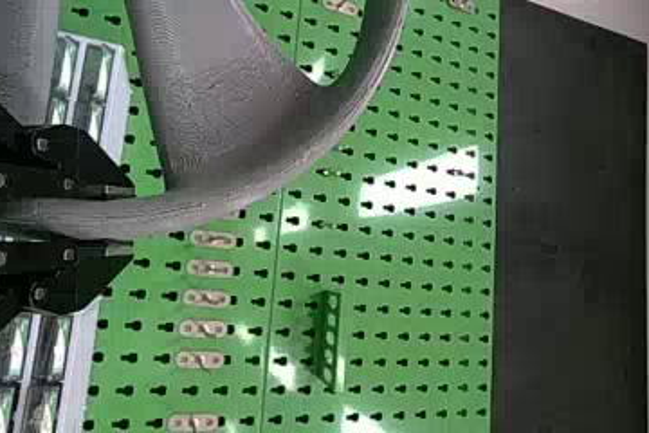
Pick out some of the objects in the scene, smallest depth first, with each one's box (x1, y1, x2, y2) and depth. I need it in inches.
1. beige metal hook plate: [177, 352, 225, 370], 24.9 in
2. beige metal hook plate: [178, 319, 227, 339], 25.4 in
3. beige metal hook plate: [184, 289, 233, 309], 25.5 in
4. beige metal hook plate: [187, 260, 234, 278], 25.8 in
5. beige metal hook plate: [191, 229, 238, 249], 26.0 in
6. green metal bracket: [312, 290, 346, 393], 26.5 in
7. green perforated board: [61, 0, 499, 433], 29.2 in

